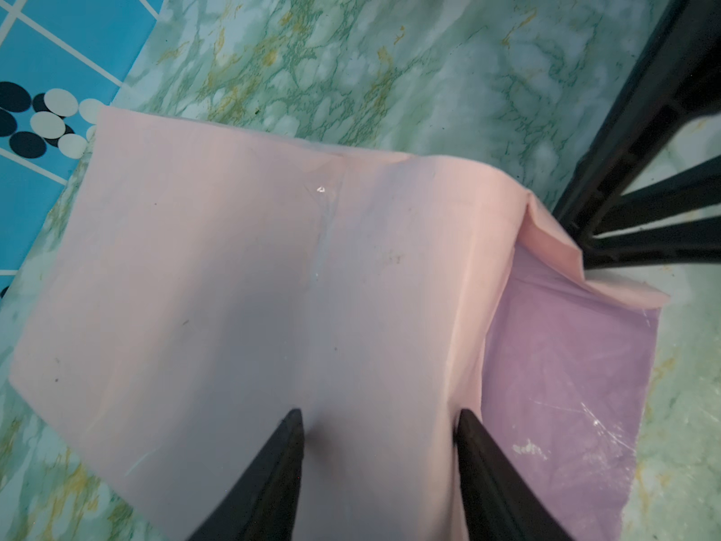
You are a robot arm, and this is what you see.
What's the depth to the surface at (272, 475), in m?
Approx. 0.072 m
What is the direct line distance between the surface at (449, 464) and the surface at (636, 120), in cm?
Approx. 8.8 cm
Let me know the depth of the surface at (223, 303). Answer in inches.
Approx. 4.7 in
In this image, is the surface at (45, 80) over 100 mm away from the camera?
Yep
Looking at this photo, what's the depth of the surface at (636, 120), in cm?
Approx. 6.3 cm
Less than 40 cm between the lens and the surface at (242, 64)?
Yep
